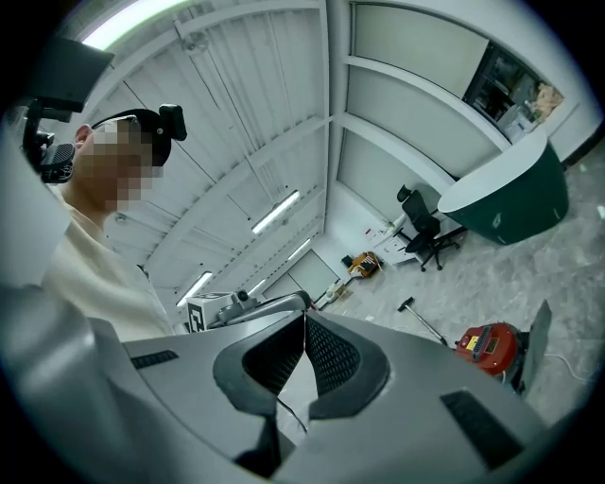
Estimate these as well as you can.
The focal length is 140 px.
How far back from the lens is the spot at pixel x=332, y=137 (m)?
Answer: The estimated depth of the spot at pixel x=332, y=137 from the camera is 2.38 meters.
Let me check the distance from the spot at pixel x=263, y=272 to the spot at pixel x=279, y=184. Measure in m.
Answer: The Euclidean distance from the spot at pixel x=263, y=272 to the spot at pixel x=279, y=184 measures 3.31 meters.
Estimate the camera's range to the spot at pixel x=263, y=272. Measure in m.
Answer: From where the picture was taken, the spot at pixel x=263, y=272 is about 4.95 meters away.
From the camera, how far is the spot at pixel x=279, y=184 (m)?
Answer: Looking through the camera, the spot at pixel x=279, y=184 is about 2.69 meters away.
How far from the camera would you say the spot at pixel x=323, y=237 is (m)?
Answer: Relative to the camera, the spot at pixel x=323, y=237 sits at a depth of 5.69 meters.
